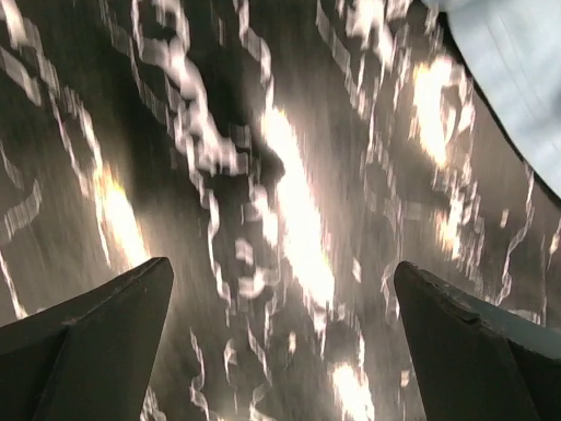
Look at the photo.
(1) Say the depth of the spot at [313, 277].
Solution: approximately 25.1 cm
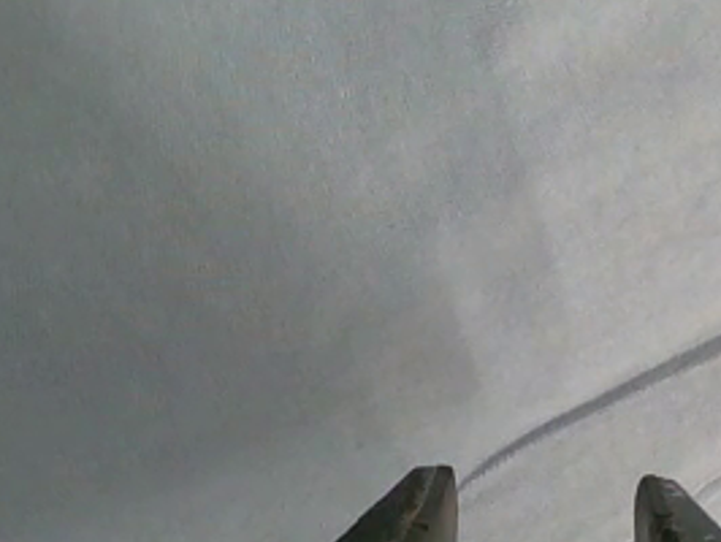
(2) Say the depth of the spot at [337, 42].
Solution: approximately 15.5 cm
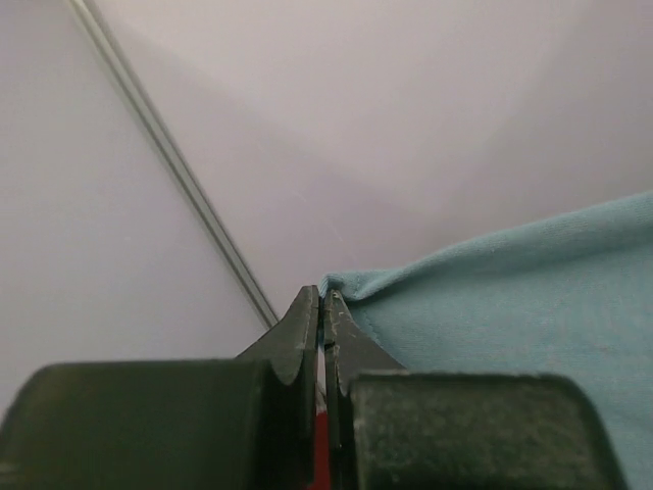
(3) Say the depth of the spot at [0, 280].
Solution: approximately 41.8 cm
